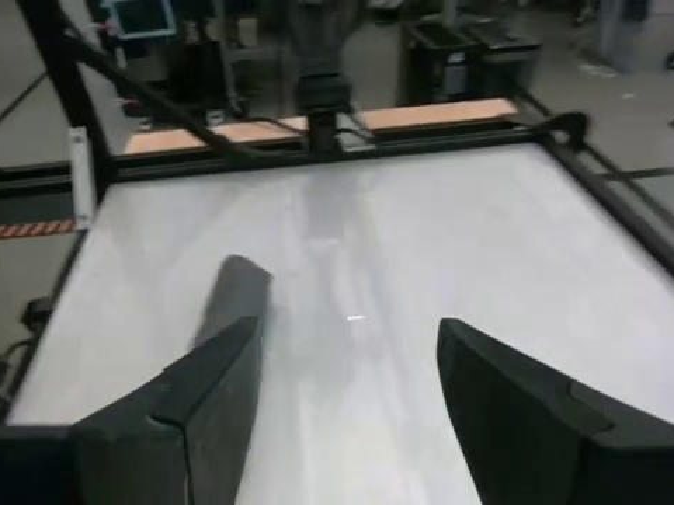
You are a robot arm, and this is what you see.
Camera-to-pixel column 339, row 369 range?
~18.0 inches
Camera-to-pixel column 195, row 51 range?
~104.4 inches
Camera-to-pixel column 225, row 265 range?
~19.6 inches
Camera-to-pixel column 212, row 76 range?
~108.2 inches
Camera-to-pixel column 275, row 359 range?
~18.3 inches
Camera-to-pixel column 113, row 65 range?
~24.3 inches
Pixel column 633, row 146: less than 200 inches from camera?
yes
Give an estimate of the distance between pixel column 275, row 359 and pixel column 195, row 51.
~104.9 inches
